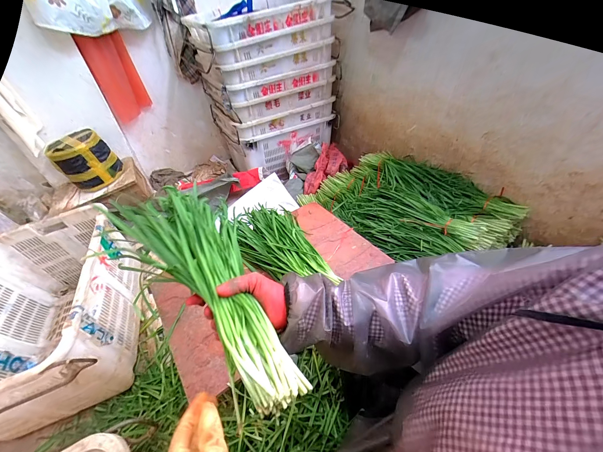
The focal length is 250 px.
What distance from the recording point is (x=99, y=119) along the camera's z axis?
1.402 metres

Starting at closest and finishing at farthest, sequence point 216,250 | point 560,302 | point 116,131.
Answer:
point 560,302, point 216,250, point 116,131

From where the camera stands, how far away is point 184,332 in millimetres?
597

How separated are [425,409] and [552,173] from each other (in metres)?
1.098

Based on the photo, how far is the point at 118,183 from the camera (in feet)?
4.340

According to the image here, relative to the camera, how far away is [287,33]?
1504 millimetres

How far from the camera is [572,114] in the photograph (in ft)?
2.748

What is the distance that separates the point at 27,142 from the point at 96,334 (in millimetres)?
1071

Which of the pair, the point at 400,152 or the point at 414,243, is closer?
the point at 414,243

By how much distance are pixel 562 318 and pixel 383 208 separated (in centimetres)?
96.2

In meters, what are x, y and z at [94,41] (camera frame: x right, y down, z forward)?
(-0.989, -0.882, 1.210)

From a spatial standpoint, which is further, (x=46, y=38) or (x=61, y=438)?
(x=46, y=38)

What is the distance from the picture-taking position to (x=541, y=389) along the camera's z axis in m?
0.191

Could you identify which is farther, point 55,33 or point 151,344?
point 55,33

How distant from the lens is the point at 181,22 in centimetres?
146.1

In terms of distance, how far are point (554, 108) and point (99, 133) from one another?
210.4 centimetres

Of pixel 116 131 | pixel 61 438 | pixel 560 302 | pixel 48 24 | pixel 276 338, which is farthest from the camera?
pixel 116 131

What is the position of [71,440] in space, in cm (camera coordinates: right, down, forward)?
(-72.2, 67.3, 79.8)

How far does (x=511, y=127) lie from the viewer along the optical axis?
995 mm

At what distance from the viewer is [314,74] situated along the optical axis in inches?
63.47

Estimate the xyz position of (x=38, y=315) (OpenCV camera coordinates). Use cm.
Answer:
(-112.6, 38.2, 108.6)

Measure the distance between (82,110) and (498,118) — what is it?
6.458 ft

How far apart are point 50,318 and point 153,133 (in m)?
1.230
